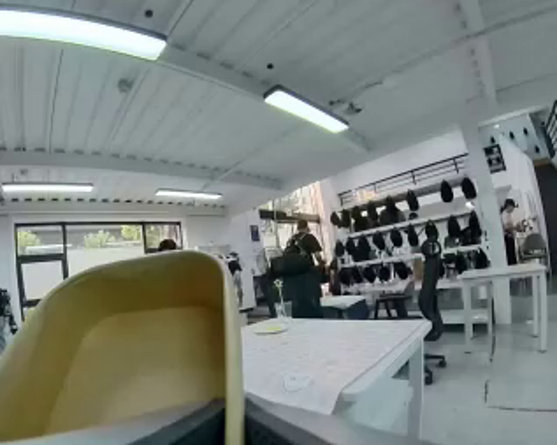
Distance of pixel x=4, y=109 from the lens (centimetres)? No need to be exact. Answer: around 177 centimetres
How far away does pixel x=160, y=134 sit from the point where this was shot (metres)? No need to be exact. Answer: around 3.21 metres
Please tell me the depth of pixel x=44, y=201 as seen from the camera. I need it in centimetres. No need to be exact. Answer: around 402 centimetres
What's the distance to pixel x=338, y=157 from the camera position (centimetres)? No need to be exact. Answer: around 499 centimetres
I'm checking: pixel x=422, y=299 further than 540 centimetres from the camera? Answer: no
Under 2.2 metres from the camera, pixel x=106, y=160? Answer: no
